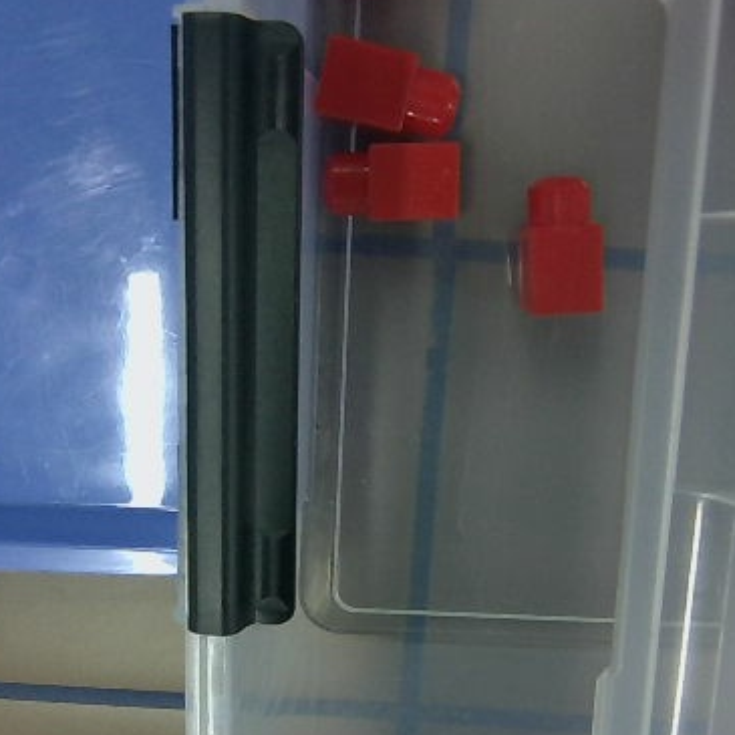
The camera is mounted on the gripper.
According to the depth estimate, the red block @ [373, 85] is 38 cm from the camera.
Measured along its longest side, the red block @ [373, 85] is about 6 cm.
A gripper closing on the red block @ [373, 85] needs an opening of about 3 cm.
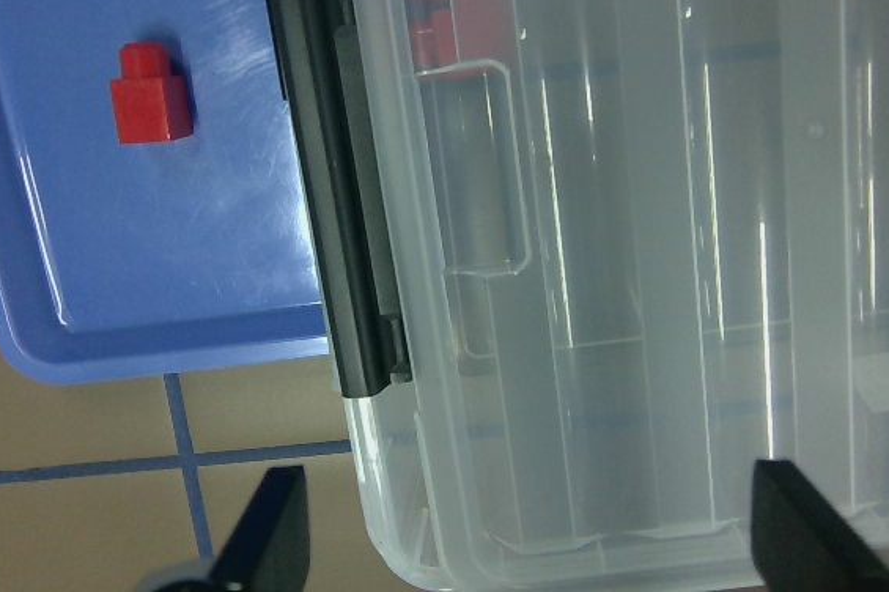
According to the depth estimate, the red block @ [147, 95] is 41 cm from the camera.
